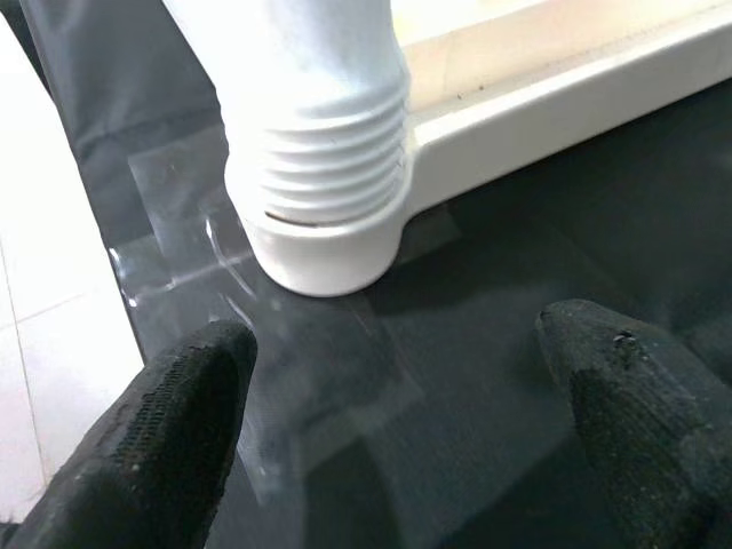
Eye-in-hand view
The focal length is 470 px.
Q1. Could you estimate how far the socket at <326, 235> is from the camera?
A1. 0.141 m

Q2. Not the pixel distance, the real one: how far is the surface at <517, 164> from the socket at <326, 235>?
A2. 0.096 m

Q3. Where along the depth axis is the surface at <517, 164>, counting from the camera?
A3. 0.193 m

